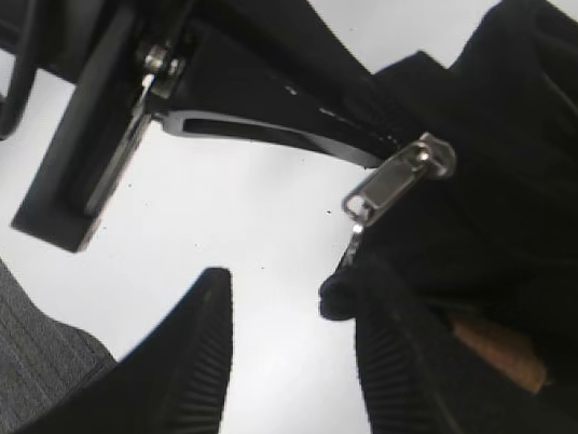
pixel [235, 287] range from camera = 37 centimetres
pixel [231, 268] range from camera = 36 centimetres
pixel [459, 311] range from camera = 14 centimetres
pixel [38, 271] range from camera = 40 centimetres
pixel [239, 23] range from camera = 12 centimetres
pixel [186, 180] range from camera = 37 centimetres
